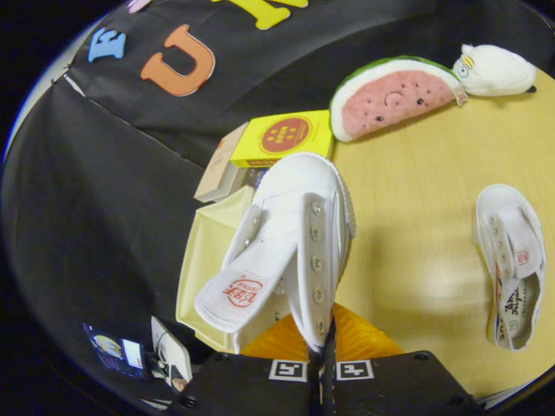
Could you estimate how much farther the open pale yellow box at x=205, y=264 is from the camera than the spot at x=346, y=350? ~33.3 cm.
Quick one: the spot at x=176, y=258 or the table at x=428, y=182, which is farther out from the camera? The spot at x=176, y=258.
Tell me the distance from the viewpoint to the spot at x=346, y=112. ~35.5 cm.
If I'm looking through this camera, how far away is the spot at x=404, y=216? ~28.5 cm.
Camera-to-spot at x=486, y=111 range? ~21.9 cm.
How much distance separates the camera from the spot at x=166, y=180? ~98.0 cm.
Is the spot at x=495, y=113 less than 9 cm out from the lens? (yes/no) No.
